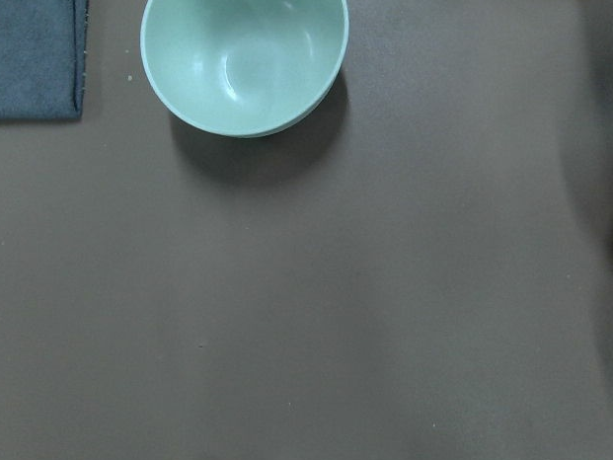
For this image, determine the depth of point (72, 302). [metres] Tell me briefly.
Along the camera's viewing axis, point (72, 302) is 0.350 m out.
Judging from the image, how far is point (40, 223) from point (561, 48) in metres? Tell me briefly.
A straight line from point (40, 223) to point (561, 48) would be 0.404 m long.
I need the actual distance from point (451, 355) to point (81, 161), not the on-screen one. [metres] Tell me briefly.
The Euclidean distance from point (451, 355) to point (81, 161) measures 0.311 m.
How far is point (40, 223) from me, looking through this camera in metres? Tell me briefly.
The depth of point (40, 223) is 0.357 m.
